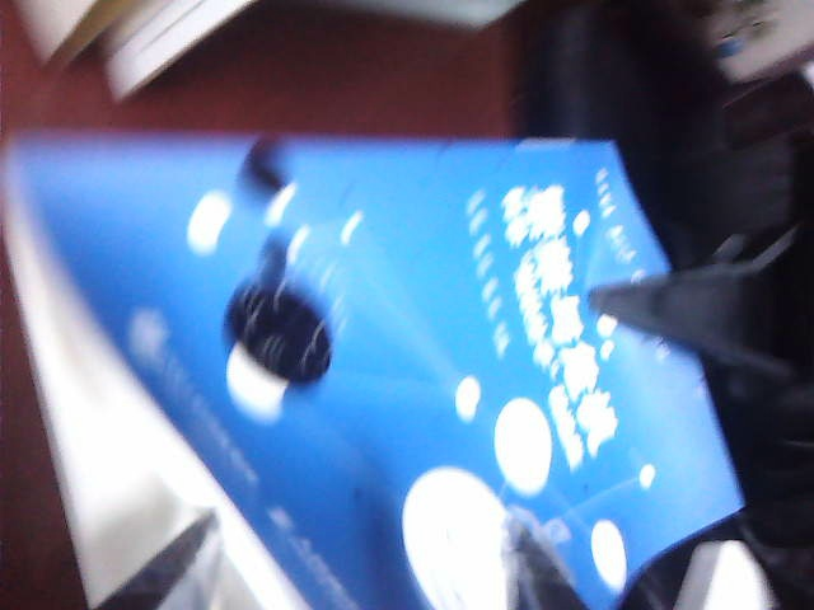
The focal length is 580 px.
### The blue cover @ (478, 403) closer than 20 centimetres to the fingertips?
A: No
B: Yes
B: Yes

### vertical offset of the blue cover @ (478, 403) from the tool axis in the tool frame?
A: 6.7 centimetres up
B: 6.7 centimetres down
B: 6.7 centimetres down

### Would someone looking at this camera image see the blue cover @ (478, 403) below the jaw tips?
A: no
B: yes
A: no

